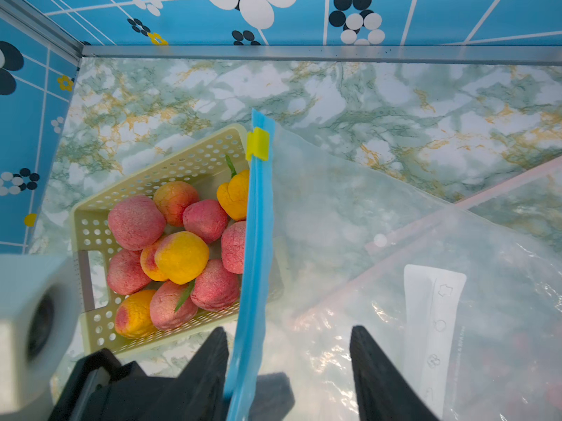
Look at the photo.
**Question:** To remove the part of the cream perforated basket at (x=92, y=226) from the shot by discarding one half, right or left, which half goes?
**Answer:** left

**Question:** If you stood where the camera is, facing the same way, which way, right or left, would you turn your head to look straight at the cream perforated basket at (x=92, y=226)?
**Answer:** left

